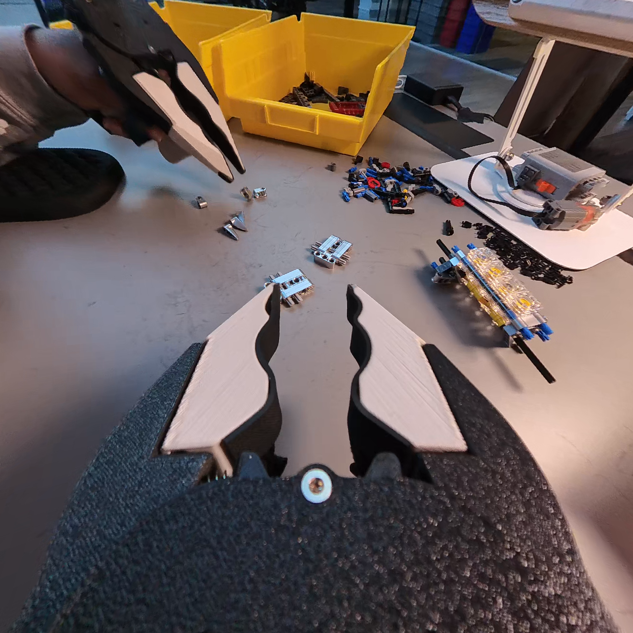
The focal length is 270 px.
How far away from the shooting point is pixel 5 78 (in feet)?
0.783

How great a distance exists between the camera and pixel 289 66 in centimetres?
49.1

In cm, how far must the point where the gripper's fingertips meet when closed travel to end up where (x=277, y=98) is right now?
51.1

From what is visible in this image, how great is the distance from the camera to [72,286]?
231mm

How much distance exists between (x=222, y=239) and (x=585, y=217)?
0.389 meters

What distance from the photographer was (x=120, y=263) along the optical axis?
0.817 ft

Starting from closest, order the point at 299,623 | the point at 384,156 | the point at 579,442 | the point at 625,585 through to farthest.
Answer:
the point at 299,623 < the point at 625,585 < the point at 579,442 < the point at 384,156

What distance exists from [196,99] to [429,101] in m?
0.489

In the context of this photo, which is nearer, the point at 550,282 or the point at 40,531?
the point at 40,531

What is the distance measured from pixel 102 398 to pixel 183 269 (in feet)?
0.405

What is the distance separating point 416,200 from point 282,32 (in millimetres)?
394

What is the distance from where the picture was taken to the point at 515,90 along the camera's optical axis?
1.500 metres

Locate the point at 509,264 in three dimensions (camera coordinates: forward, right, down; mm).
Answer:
(268, 195, -52)

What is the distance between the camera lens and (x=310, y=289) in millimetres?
237

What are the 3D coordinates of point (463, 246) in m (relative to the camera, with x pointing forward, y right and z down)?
(0.286, 0.158, -0.076)

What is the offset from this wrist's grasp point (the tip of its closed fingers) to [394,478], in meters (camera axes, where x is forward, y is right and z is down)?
(-0.097, 0.016, 0.048)

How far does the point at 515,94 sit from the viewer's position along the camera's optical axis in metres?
1.510

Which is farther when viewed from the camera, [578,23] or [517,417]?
[578,23]

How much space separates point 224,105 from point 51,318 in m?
0.394

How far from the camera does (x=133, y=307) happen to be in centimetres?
22.2

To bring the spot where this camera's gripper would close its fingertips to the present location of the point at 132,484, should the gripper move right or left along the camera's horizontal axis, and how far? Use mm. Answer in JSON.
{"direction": "left", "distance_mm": 39}

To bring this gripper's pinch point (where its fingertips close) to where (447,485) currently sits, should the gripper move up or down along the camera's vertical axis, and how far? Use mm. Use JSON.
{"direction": "down", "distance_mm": 50}

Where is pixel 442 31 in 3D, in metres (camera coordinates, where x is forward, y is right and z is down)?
(3.922, 1.862, -4.214)

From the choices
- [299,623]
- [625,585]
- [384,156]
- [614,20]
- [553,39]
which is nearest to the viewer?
[299,623]

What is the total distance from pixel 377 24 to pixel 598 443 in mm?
668

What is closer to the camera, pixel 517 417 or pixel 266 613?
pixel 266 613

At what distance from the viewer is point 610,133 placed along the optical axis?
2.204 meters
